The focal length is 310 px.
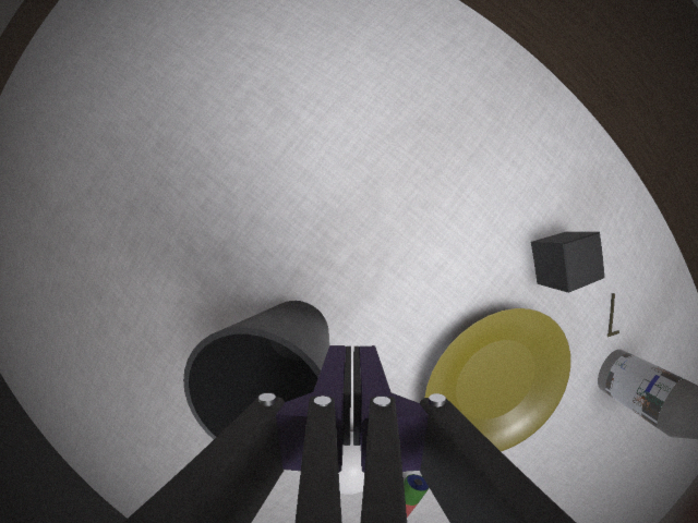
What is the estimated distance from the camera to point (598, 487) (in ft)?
0.839

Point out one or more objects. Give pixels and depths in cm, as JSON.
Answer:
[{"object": "plate", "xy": [505, 374], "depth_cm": 23.8}, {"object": "hex key", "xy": [611, 317], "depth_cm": 23.2}, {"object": "cup", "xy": [255, 363], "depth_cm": 20.5}, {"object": "block", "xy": [568, 259], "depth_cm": 18.5}, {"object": "battery", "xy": [413, 491], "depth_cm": 22.7}, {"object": "bottle", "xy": [651, 393], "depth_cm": 16.1}]

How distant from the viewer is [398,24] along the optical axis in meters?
0.218

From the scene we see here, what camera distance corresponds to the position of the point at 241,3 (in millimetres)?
218

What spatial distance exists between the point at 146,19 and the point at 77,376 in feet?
1.422

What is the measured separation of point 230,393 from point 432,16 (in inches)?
13.67

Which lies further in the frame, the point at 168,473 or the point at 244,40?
the point at 168,473

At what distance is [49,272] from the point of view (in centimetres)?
24.4

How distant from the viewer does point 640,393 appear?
173 mm

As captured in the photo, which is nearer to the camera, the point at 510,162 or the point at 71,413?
the point at 510,162

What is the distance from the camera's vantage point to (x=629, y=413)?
9.65 inches

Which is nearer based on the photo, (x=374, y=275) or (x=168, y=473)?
(x=374, y=275)

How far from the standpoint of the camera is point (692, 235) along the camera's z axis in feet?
3.410

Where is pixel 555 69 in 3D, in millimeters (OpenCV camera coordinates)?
(963, -897, 1003)

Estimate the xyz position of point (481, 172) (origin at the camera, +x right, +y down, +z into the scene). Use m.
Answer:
(0.108, -0.073, 0.228)

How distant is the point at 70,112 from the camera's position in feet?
0.750

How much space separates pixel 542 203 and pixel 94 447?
60.7cm

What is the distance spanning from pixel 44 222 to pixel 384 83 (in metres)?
0.413
